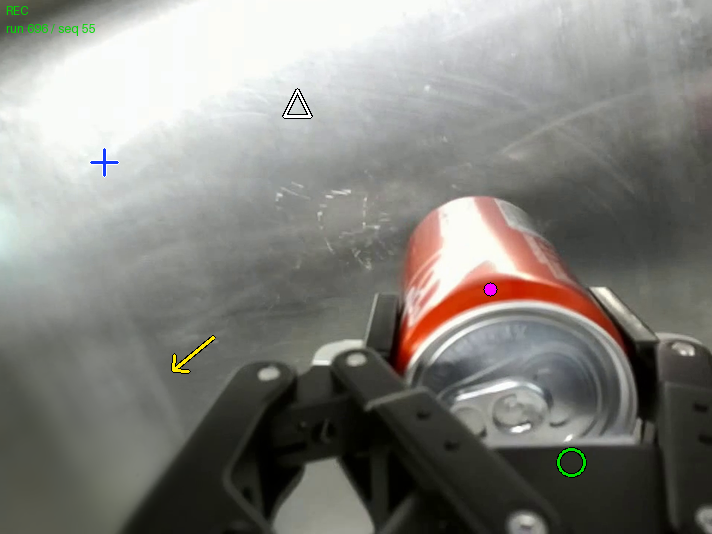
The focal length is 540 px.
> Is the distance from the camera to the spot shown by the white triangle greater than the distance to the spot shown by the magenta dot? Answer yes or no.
yes
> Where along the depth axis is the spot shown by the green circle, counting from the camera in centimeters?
Close to 8.8 centimeters.
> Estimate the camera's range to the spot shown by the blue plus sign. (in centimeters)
That's 25.7 centimeters.
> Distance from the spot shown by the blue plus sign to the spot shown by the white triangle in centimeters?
Estimated: 9.5 centimeters.
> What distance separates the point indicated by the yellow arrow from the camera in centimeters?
It's roughly 29.3 centimeters from the lens.
